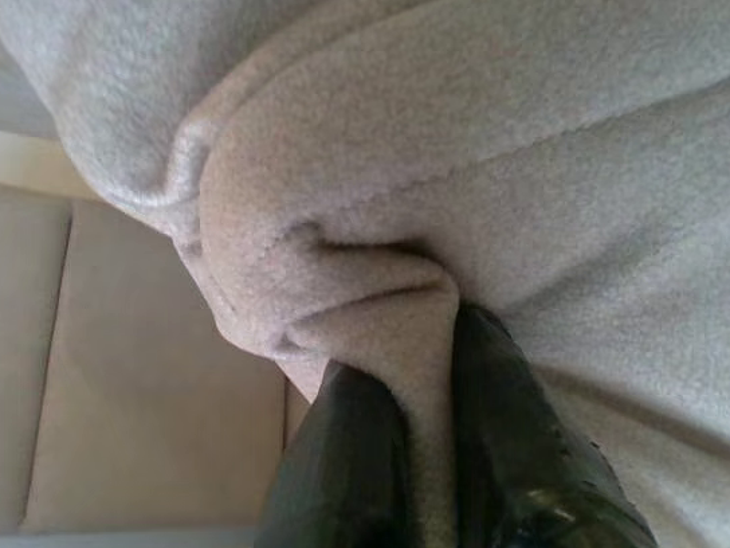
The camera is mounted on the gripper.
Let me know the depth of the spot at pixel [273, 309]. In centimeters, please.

7.5

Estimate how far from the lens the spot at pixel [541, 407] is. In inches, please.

2.5

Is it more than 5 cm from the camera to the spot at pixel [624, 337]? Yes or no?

yes

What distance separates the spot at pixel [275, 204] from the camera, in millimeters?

67

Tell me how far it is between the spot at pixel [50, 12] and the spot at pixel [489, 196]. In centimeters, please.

6.5

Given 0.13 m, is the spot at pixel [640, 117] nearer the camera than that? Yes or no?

yes

